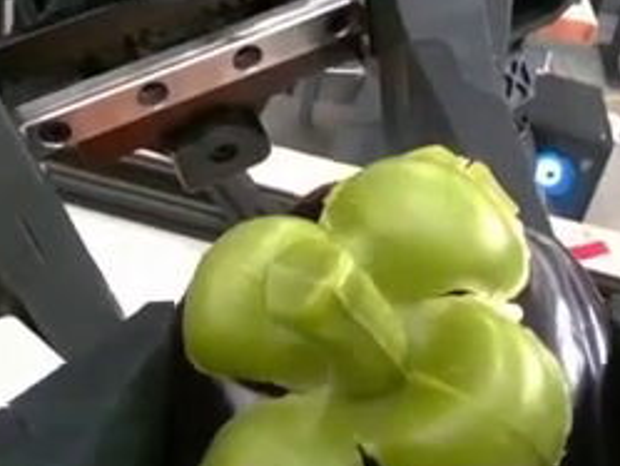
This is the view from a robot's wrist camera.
Query: is the spot at (38, 250) more distant from the lens than the green leafy cap seen at (384, 392)
Reply YES or NO.
Result: YES
Query: So how far is the spot at (603, 355) from the green leafy cap seen at (384, 392)?
Result: Approximately 2.9 centimetres
Query: need distance the spot at (110, 1) to the spot at (404, 237)
Result: Approximately 9.0 centimetres
Query: How far does the camera sit from the spot at (110, 1)?
Result: Approximately 14.9 centimetres
Query: What's the distance to the spot at (603, 355) from the camera position?
Result: Approximately 9.5 centimetres
Query: depth check: the spot at (252, 13) vs the spot at (583, 362), which is farther
Result: The spot at (252, 13)
Query: How much distance separates the camera from the spot at (120, 118)?
Result: Approximately 15.7 centimetres
